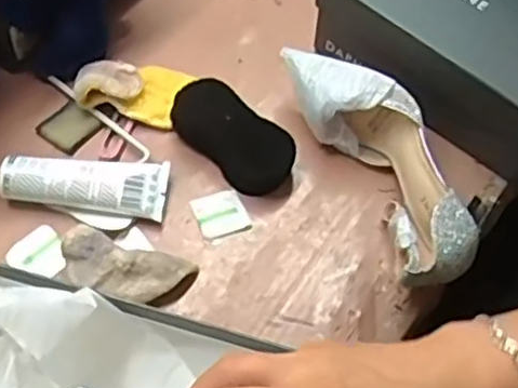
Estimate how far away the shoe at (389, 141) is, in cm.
64.6
